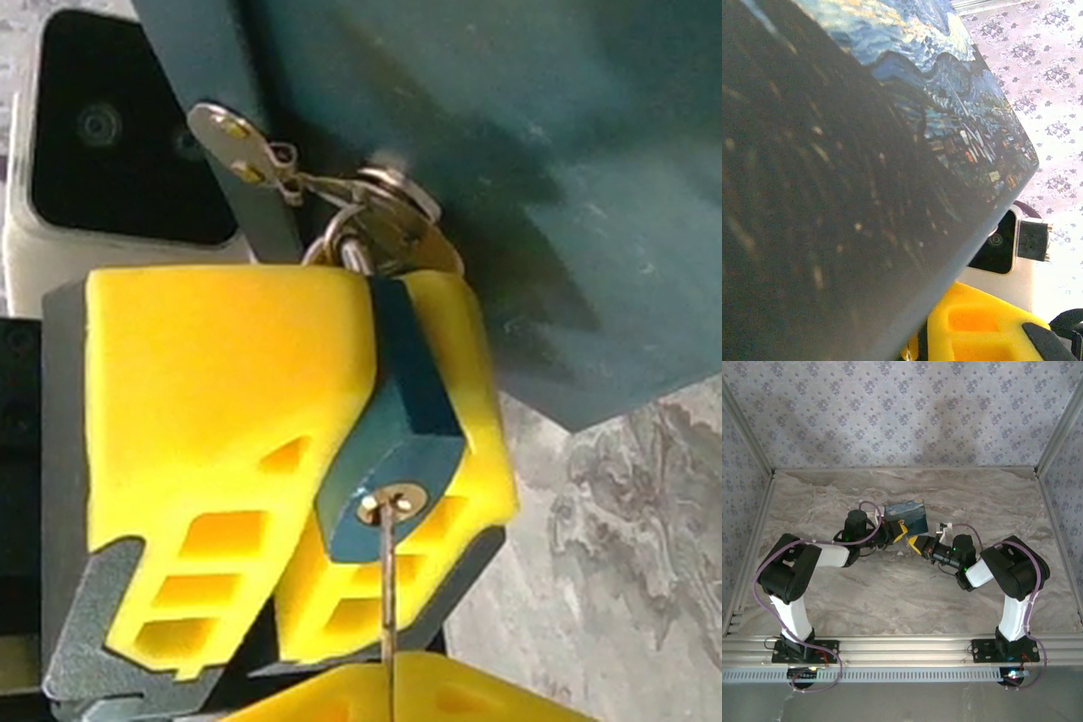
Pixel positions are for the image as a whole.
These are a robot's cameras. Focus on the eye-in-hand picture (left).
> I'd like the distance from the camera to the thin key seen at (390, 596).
Somewhere near 10.7 centimeters.
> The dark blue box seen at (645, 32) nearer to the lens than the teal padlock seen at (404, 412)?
yes
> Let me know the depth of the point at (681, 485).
I'd say 26.0 centimeters.
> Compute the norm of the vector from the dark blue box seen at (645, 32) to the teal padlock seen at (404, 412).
About 4.8 centimeters.
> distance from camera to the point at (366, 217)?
I'd say 11.1 centimeters.
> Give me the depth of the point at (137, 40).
Roughly 17.5 centimeters from the viewpoint.
